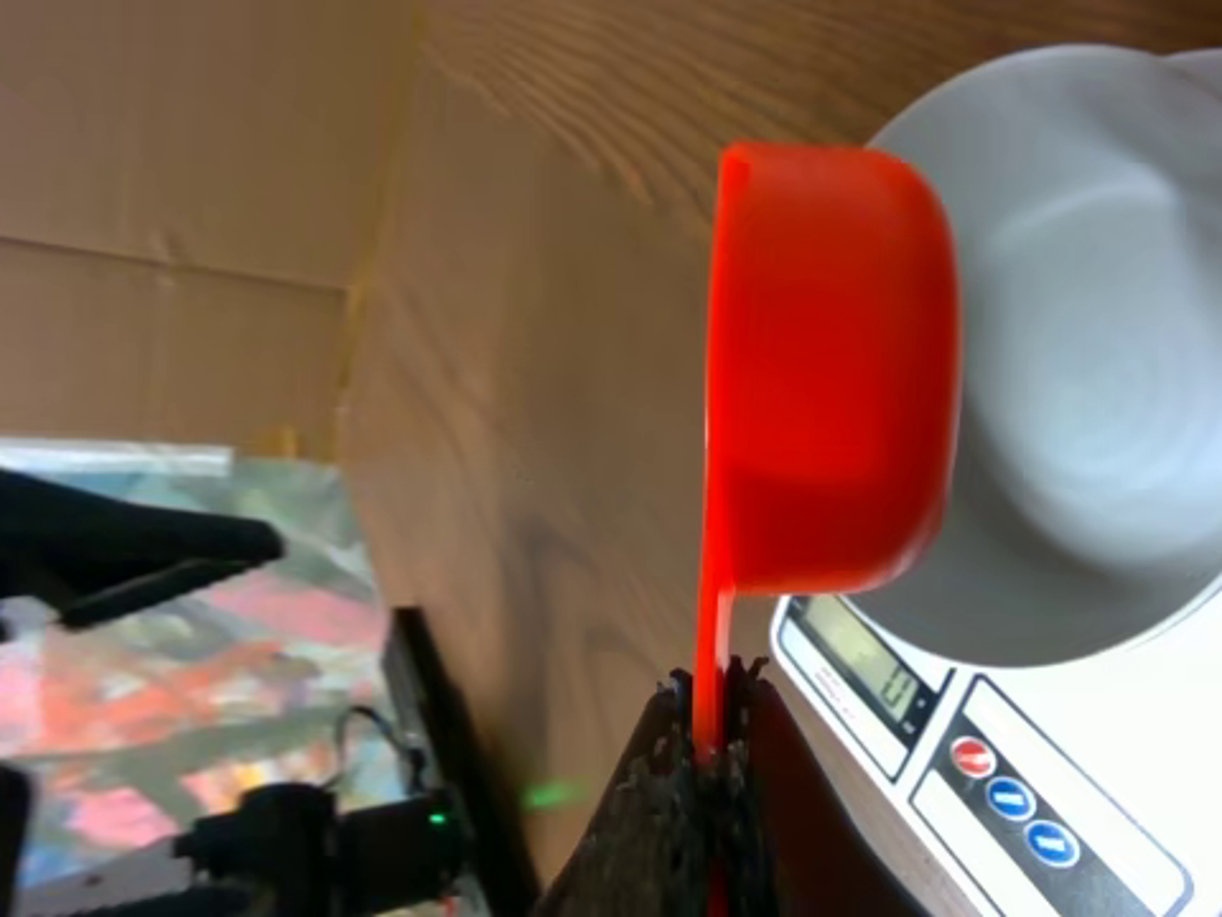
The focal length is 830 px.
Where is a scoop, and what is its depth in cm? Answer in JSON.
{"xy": [831, 281], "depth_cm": 9.2}
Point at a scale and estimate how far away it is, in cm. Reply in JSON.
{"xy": [1113, 780], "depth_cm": 19.7}
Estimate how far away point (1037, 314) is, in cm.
19.8
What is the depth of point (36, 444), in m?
0.82
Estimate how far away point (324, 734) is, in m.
1.19
